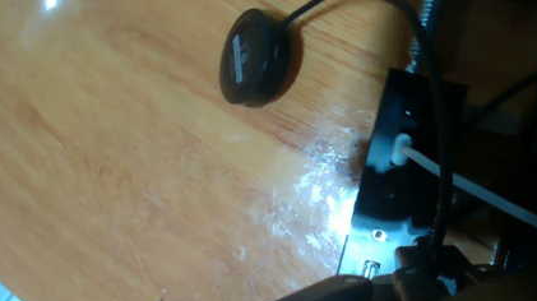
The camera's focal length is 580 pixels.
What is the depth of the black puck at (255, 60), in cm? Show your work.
Physical size ~ 5.7 cm
Edge pixels: (246, 105), (265, 13)
Size in pixels = sqrt((265 - 246)**2 + (105 - 13)**2) = 94 px
Distance from the camera = focal length * physical size / size in pixels = 580 * 5.7 / 94 = 35.2 cm
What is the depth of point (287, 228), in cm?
38.1
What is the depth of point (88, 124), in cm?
40.0
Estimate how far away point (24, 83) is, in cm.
40.7
